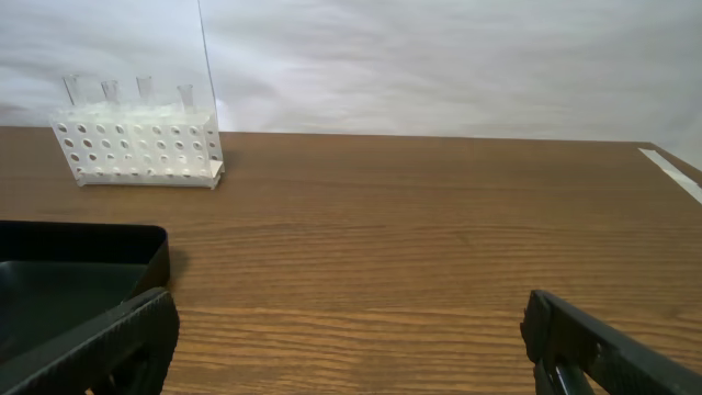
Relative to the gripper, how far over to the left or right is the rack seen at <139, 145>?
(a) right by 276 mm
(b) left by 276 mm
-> (b)
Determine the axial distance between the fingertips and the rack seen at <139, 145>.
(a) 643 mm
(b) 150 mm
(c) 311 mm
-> (c)
